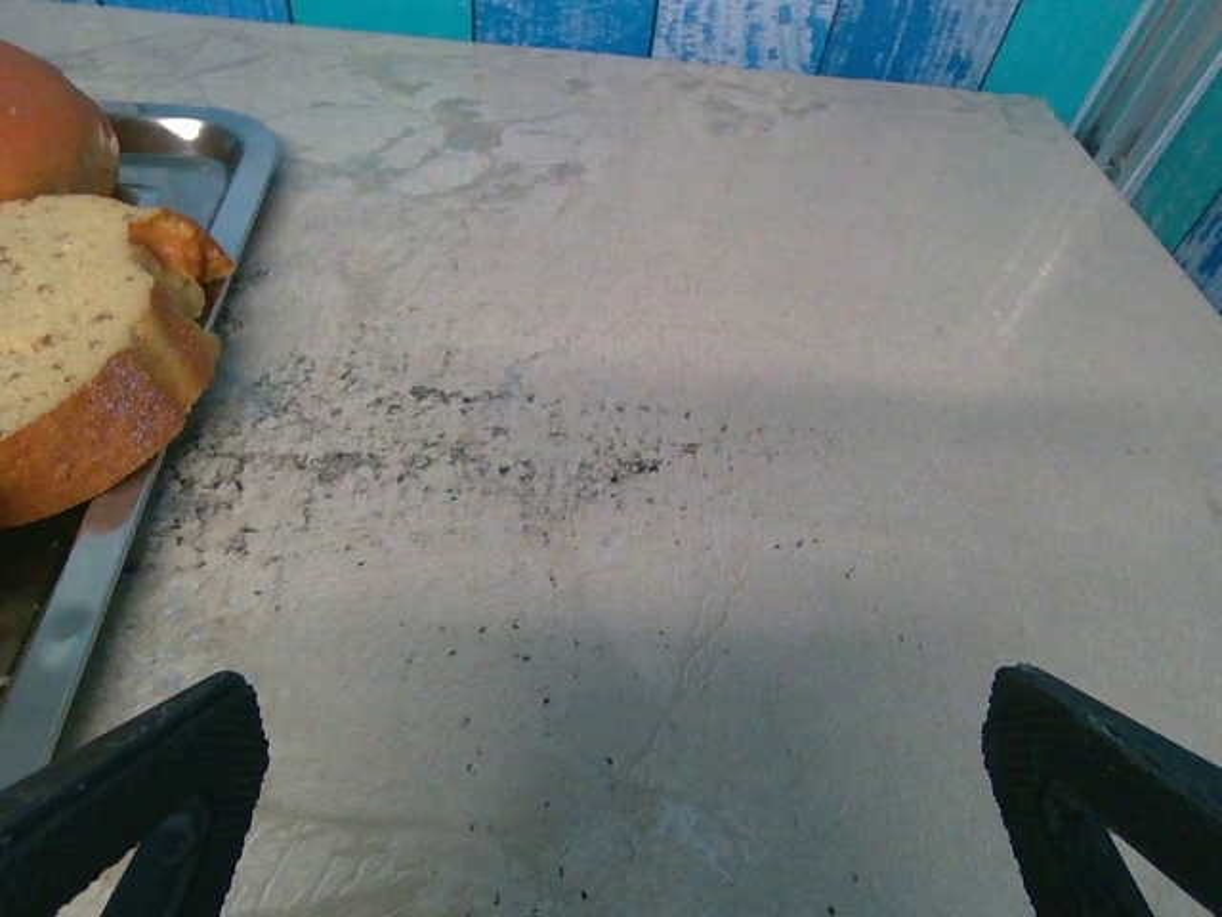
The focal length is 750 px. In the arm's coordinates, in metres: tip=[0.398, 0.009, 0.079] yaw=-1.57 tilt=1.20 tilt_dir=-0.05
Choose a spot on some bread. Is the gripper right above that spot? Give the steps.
Bread: at (107, 358)
Where the gripper would land: (579, 849)
Offset right in the picture ≈ -0.116 m
Offset up in the picture ≈ 0.091 m
Picture right, in the arm's axes = (cos(yaw), sin(yaw)) = (cos(-1.57), sin(-1.57)) = (0.001, -1.000)
Picture up, in the arm's axes = (-sin(yaw), cos(yaw)) = (1.000, 0.001)
Move = offset right * picture right + offset up * picture up = -0.116 * (0.001, -1.000) + 0.091 * (1.000, 0.001) = (0.091, 0.116) m
New position = tip + move = (0.398, 0.009) + (0.091, 0.116) = (0.489, 0.125) m
Length of the move = sqrt(0.091^2 + 0.116^2) = 0.147 m
Lined up (within 0.02 m)? 0.147 >= 0.02, so no
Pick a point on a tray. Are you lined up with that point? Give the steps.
Tray: at (201, 163)
Where the gripper would land: (579, 849)
Offset right in the picture ≈ -0.156 m
Offset up in the picture ≈ 0.234 m
Picture right, in the arm's axes = (cos(yaw), sin(yaw)) = (cos(-1.57), sin(-1.57)) = (0.001, -1.000)
Picture up, in the arm's axes = (-sin(yaw), cos(yaw)) = (1.000, 0.001)
Move = offset right * picture right + offset up * picture up = -0.156 * (0.001, -1.000) + 0.234 * (1.000, 0.001) = (0.234, 0.156) m
New position = tip + move = (0.398, 0.009) + (0.234, 0.156) = (0.632, 0.165) m
Length of the move = sqrt(0.234^2 + 0.156^2) = 0.281 m
Lined up (within 0.02 m)? 0.281 >= 0.02, so no
